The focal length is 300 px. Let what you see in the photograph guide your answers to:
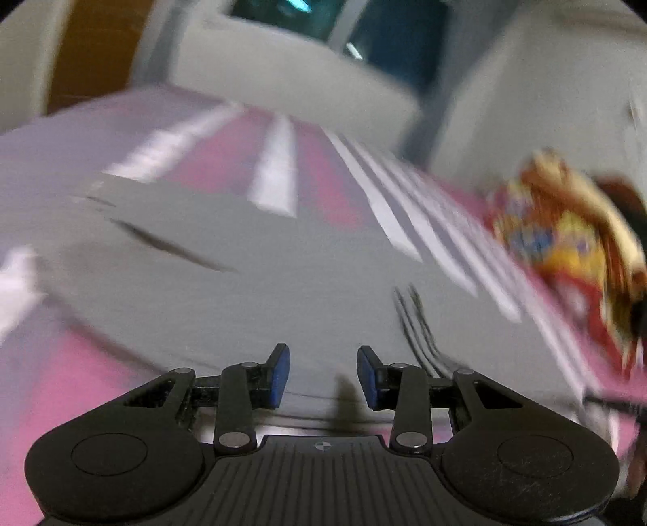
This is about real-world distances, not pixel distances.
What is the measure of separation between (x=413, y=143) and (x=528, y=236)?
1321 millimetres

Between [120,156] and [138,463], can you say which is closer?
[138,463]

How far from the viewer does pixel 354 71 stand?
1.574 metres

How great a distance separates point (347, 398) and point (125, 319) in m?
0.138

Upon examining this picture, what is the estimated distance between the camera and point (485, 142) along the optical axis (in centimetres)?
176.0

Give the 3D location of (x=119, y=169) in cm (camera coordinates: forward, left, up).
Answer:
(31.5, 27.4, 15.1)

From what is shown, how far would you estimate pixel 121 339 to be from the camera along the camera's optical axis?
13.6cm

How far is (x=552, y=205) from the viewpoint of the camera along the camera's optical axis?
29.76 inches

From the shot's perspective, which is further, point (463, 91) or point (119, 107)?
point (463, 91)

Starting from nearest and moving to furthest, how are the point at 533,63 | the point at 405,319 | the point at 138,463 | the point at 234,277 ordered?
the point at 138,463, the point at 234,277, the point at 405,319, the point at 533,63

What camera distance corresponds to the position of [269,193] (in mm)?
410

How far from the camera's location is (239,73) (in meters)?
1.446

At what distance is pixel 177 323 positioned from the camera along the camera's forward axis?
0.163 meters

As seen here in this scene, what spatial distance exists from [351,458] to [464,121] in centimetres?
240.6

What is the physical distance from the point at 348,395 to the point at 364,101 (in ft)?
6.525

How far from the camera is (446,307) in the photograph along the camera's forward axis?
32.0 centimetres

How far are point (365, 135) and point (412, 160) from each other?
0.363 meters

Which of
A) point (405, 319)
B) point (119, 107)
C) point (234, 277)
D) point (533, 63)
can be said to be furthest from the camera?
point (533, 63)

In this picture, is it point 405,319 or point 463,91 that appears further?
point 463,91

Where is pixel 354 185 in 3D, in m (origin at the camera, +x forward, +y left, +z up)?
(0.600, -0.063, 0.198)

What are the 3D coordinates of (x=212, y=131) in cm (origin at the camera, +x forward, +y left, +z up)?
(58.0, 24.8, 33.6)

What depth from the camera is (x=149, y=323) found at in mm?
152

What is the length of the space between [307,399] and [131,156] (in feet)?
1.385
